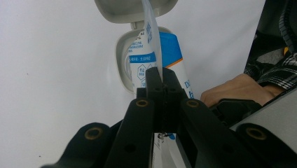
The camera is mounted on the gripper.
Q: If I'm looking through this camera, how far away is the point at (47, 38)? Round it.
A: ~27 cm
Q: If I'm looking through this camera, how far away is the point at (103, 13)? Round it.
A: ~14 cm
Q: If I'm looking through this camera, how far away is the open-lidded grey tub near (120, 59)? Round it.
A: ~18 cm
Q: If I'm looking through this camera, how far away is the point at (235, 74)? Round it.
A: ~28 cm
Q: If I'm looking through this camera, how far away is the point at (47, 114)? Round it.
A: ~26 cm
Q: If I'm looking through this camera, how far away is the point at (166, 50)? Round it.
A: ~14 cm
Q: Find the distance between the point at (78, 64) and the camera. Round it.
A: ~27 cm
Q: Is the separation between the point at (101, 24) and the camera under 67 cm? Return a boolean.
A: True
